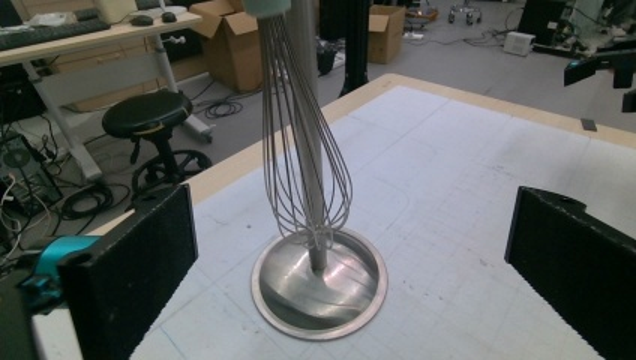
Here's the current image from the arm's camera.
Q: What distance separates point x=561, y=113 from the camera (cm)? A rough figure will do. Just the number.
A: 190
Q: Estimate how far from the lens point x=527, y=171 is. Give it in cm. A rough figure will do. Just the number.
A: 49
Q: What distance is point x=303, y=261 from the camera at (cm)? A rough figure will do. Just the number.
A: 36
